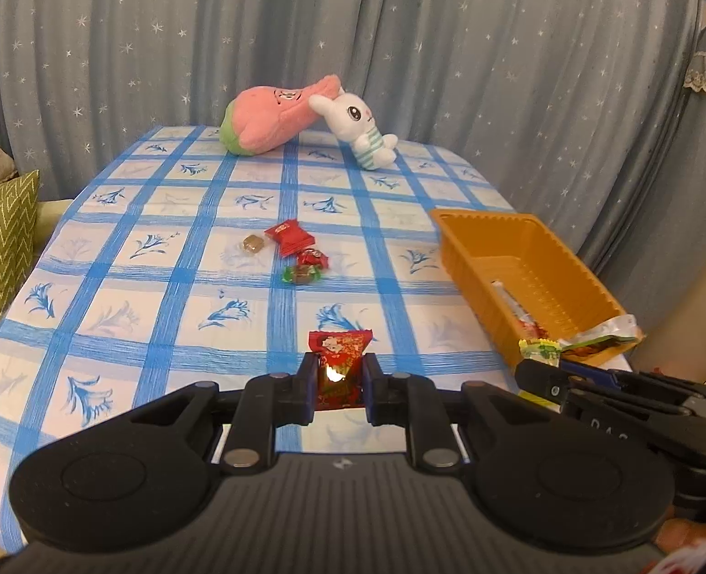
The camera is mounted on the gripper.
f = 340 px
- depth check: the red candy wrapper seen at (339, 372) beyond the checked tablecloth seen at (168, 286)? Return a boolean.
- false
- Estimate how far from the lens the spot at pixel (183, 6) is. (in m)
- The camera is 0.505 metres from the spot at pixel (183, 6).
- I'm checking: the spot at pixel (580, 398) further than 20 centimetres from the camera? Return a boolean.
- false
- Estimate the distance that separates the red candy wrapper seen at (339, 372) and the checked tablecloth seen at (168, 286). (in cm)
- approx 26.9 centimetres
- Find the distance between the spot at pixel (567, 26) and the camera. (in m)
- It's about 0.640 metres away.
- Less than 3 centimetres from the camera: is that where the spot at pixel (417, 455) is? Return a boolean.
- false
